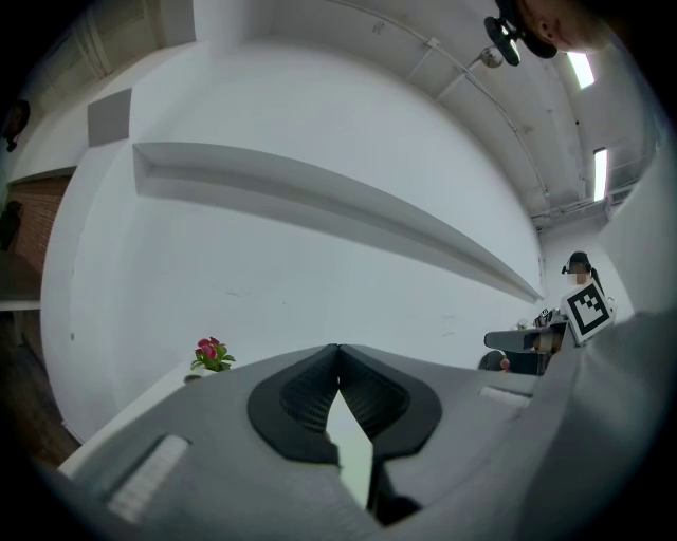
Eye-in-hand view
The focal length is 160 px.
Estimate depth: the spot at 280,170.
The camera is 0.507 metres from the spot at 280,170.
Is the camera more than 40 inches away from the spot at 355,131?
no
